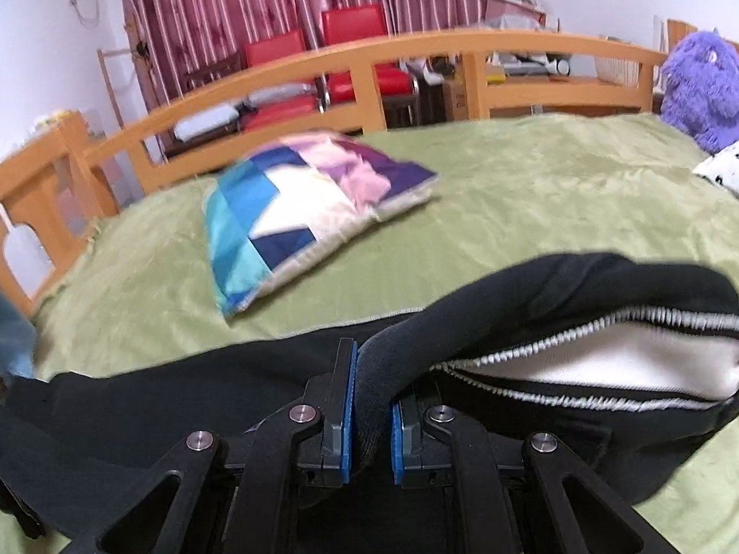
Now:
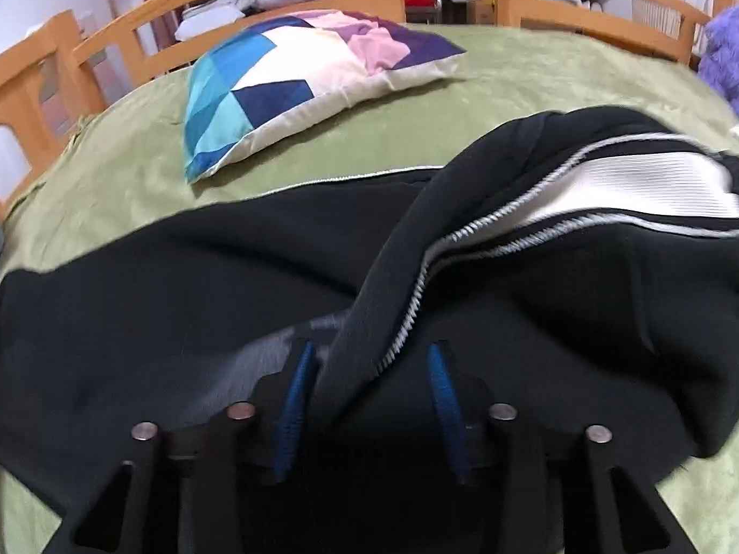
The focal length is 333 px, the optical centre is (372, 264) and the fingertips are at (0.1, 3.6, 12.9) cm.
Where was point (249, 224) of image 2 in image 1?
[288, 360]
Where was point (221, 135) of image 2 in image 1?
[246, 278]
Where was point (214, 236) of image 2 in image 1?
[262, 367]
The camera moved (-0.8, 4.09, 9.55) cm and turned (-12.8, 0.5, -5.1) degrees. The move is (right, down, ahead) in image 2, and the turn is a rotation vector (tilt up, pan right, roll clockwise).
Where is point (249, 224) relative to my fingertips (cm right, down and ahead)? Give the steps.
Same point in image 1: (288, 360)
Lens distortion: too large to triangulate
Estimated depth: about 20.1 cm
Right of the camera: about -7.8 cm
Down from the camera: about -2.5 cm
Offset = (right, down, depth) - fingertips = (-7.8, -2.5, 20.1) - (0.1, 3.6, 12.9) = (-7.9, -6.1, 7.2) cm
Would the fingertips close on that exact spot? no
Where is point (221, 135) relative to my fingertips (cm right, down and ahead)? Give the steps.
Same point in image 1: (246, 278)
Lens distortion: too large to triangulate
Estimated depth: about 27.6 cm
Right of the camera: about -14.3 cm
Down from the camera: about -12.2 cm
Offset = (right, down, depth) - fingertips = (-14.3, -12.2, 27.6) - (0.1, 3.6, 12.9) = (-14.4, -15.8, 14.7) cm
Would the fingertips close on that exact spot? no
